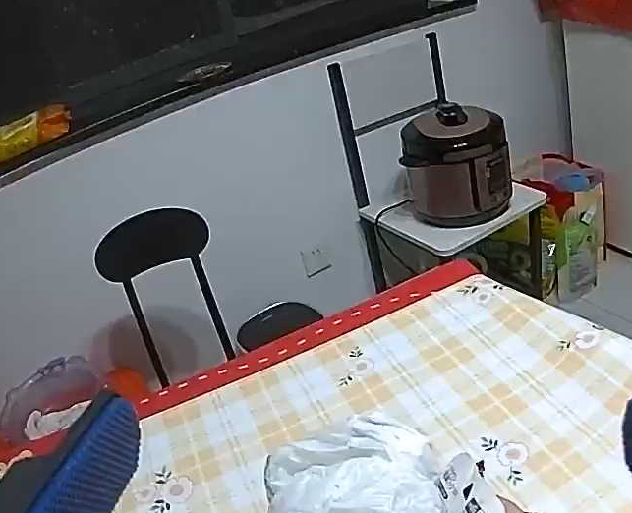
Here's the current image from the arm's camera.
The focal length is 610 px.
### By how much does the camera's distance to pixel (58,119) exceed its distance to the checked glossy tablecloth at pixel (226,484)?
Behind the checked glossy tablecloth at pixel (226,484), at a greater camera distance, sits pixel (58,119), by 67 cm.

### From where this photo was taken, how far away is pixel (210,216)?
In this image, the depth of pixel (210,216) is roughly 155 cm.

